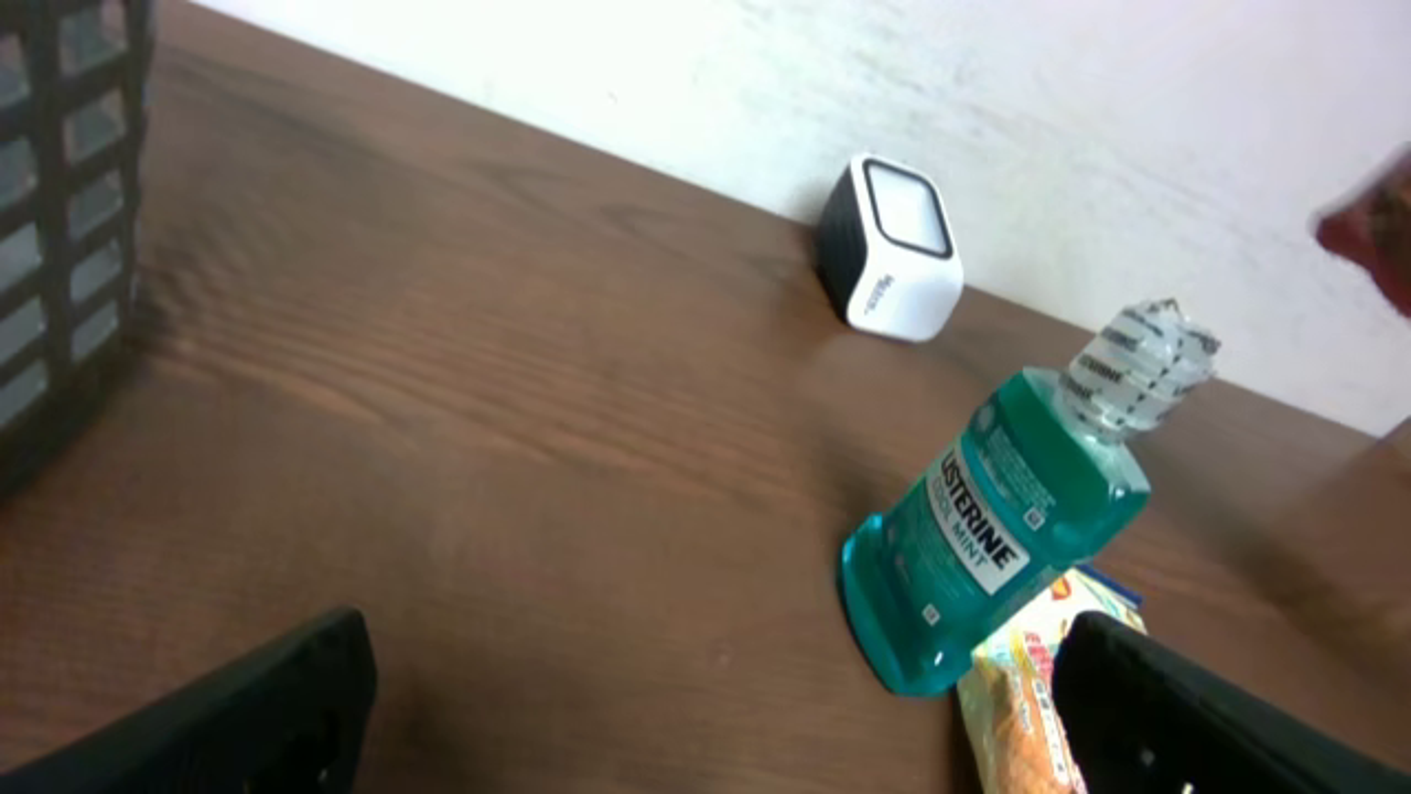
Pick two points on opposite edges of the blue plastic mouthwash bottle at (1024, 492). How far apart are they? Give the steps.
Physical span ~ 17.7 cm
Opposite edges: (860, 645), (1199, 329)
Span in pixels = sqrt((1199 - 860)**2 + (645 - 329)**2) = 463 px
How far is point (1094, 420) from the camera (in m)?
0.23
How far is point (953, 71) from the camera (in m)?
0.56
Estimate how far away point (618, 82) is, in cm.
54.7
